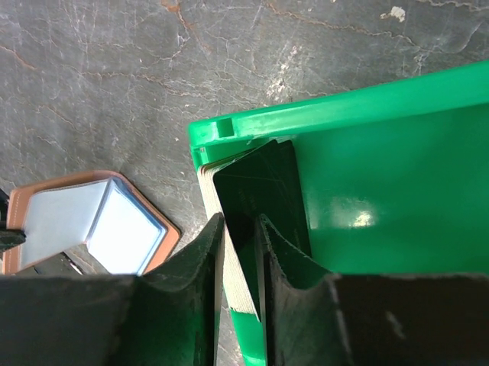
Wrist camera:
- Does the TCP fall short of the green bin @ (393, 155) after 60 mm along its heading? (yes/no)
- no
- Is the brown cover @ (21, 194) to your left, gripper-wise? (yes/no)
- yes
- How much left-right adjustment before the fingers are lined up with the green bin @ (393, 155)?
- 84 mm to the right
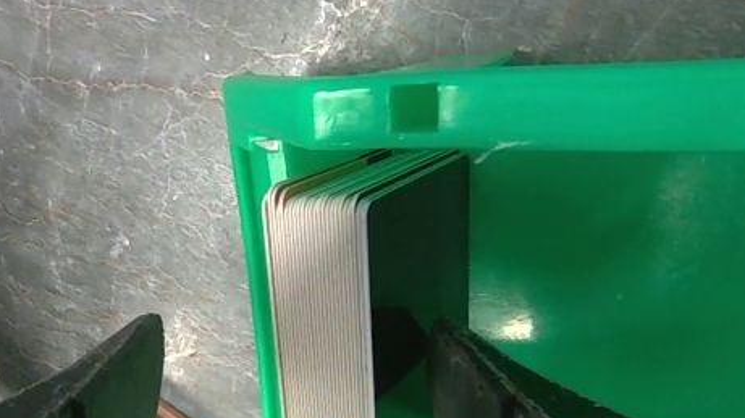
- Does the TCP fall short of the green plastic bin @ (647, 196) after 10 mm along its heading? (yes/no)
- yes
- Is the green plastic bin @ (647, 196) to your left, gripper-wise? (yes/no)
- no
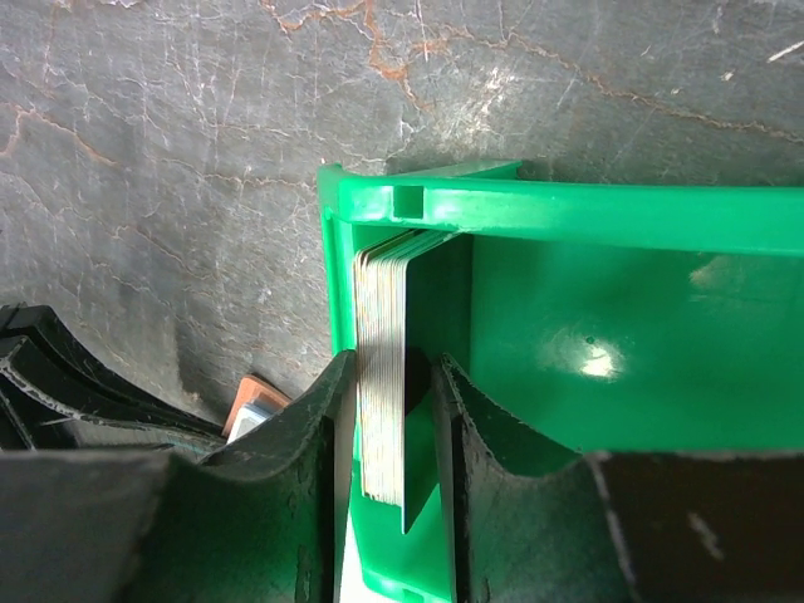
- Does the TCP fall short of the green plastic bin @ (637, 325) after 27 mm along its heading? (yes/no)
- no
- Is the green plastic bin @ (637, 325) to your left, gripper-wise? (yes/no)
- no
